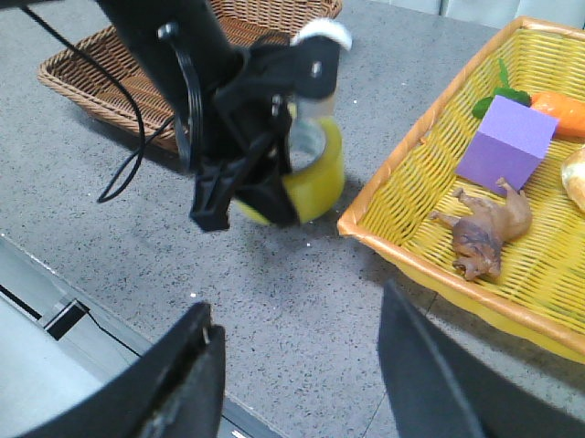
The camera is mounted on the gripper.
On a slide of this picture viewed from its reverse side, which way from the tape is the purple block at (508,146), right or left?
(A) right (B) left
(B)
Measuring x from the photo's centre, increasing to the right, is the carrot's horizontal error negative or positive?
(A) negative (B) positive
(B)
Would shifting the tape to the right, in the camera's view, reduce its clearance from the carrot?
(A) yes (B) no
(A)
For a loop over y counting down from height-1 in top-left-origin pixel coordinates, which is reached first, the tape or the carrot?
(A) the carrot (B) the tape
(B)
Sorting detections by x descending, would the purple block at (508,146) come before or after an object sitting exactly at the image centre?
(A) before (B) after
(A)
